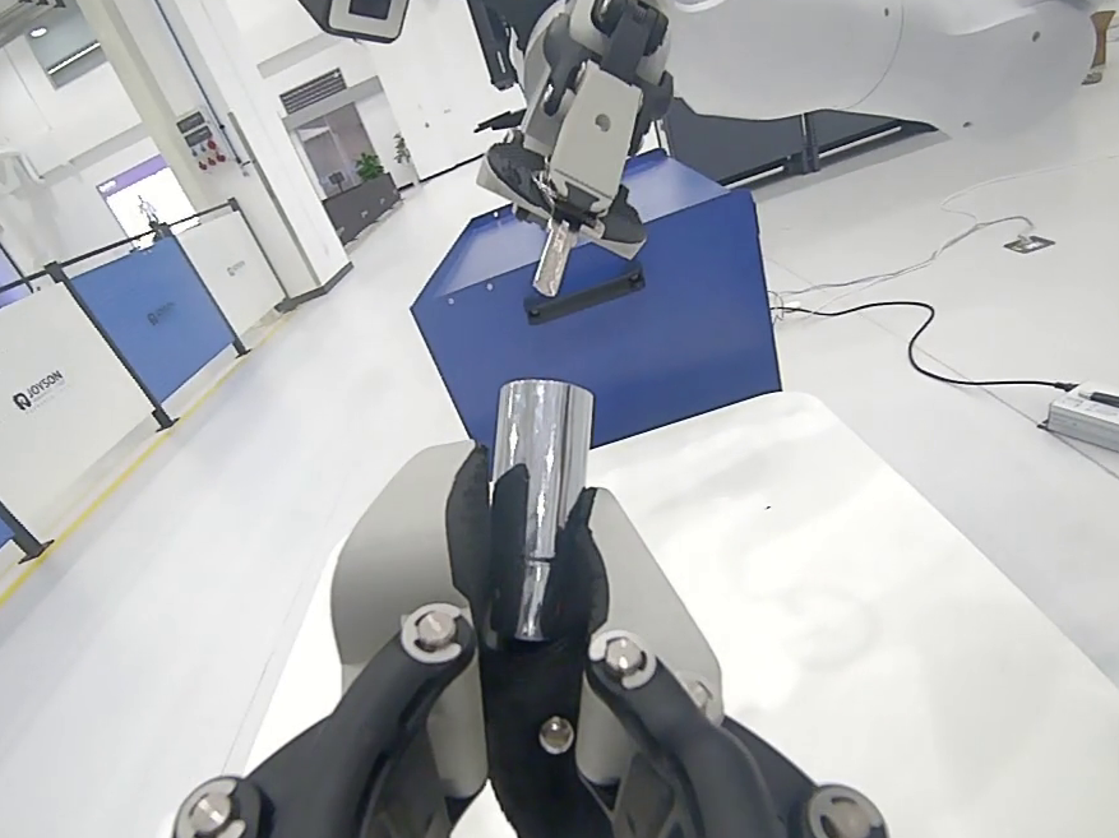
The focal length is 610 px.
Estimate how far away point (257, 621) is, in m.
1.81
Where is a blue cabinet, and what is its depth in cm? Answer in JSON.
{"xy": [616, 313], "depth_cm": 71.2}
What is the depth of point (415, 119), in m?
6.84
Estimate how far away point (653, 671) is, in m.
0.09
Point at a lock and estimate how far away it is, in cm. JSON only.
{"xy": [542, 514], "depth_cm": 11.6}
